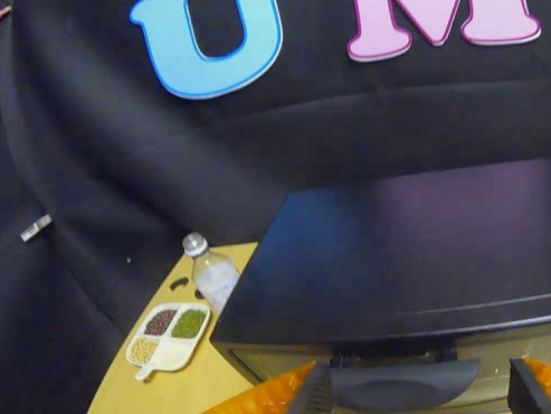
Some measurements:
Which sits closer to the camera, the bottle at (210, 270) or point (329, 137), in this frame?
The bottle at (210, 270).
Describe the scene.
A large, dark, boxy object stands on a light wooden surface, with a clear bottle and a white sectioned dish of small foods beside it. Black fabric hangs behind, with large blue and pink letters on it. Orange-tipped gripper fingers show at the bottom edge.
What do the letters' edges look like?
The letters have outlined borders in a darker shade than their faces.
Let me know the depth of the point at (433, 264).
22.8 cm.
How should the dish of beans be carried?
Keep it level to avoid spills.
